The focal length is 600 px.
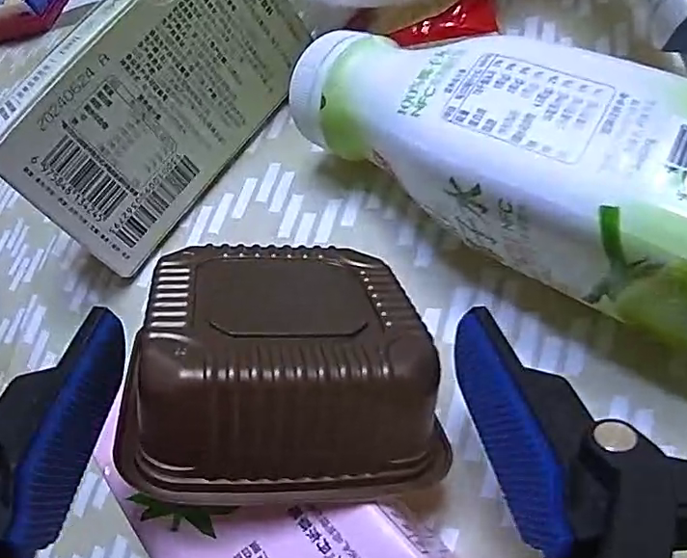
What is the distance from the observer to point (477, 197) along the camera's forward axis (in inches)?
5.29

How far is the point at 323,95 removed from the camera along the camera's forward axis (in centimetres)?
17.4

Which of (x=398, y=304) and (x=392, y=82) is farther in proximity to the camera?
(x=392, y=82)

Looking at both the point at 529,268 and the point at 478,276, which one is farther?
the point at 478,276

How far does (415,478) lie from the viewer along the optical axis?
0.393 feet

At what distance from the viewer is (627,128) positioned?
0.11 m

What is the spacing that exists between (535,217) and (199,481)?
3.44 inches

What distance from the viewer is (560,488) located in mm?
76

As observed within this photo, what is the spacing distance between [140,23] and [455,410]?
0.15 metres

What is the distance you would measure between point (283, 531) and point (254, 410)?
0.104 feet

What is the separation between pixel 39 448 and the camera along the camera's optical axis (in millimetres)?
77

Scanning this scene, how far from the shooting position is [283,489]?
114 millimetres

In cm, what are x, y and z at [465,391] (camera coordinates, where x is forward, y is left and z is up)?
(11.7, -2.5, -2.3)

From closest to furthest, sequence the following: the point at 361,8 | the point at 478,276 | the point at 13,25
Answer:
the point at 478,276, the point at 361,8, the point at 13,25

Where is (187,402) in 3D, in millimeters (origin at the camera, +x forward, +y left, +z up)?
(104, 28, -23)

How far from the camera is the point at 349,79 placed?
0.17 m

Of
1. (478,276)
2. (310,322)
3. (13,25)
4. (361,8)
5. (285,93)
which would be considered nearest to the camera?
(310,322)

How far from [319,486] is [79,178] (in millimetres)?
131

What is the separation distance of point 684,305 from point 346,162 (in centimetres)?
12.5

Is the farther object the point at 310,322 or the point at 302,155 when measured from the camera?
the point at 302,155

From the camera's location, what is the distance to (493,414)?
0.10 meters

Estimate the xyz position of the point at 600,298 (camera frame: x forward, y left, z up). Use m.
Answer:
(0.127, -0.059, -0.006)

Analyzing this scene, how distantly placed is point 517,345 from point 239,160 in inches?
5.02
